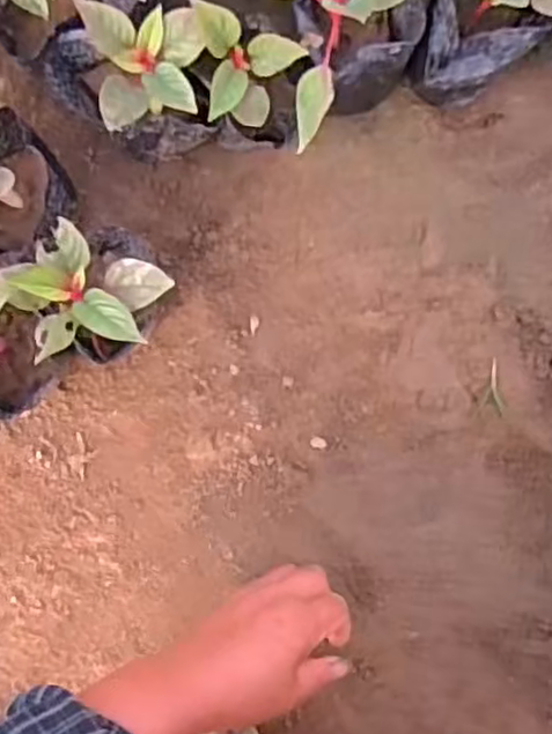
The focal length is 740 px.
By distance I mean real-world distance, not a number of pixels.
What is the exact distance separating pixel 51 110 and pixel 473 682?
50.8cm

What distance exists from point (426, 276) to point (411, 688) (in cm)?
30.4

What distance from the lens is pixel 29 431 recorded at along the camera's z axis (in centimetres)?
51.8

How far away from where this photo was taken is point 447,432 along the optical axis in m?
0.527

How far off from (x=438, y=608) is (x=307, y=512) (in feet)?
0.410

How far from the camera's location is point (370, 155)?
1.714 ft

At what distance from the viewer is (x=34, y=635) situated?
0.531 metres

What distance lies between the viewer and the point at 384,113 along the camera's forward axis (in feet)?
1.709

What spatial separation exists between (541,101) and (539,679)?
412mm

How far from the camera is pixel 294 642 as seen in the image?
44.8 centimetres

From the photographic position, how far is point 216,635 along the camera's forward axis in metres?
0.446

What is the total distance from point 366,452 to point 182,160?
23.8 centimetres

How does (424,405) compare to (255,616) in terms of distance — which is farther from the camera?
(424,405)

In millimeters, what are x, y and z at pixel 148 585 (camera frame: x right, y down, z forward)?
(-92, 161, 523)

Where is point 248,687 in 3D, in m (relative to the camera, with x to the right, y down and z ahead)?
(-0.017, 0.197, 0.432)

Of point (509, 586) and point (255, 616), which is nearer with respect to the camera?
point (255, 616)

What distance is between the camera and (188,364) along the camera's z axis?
52.0 centimetres

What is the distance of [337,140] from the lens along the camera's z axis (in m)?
0.519

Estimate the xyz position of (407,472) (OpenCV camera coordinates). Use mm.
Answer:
(96, 79, 530)

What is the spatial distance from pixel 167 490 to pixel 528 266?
0.295 metres

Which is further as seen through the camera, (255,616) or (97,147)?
(97,147)
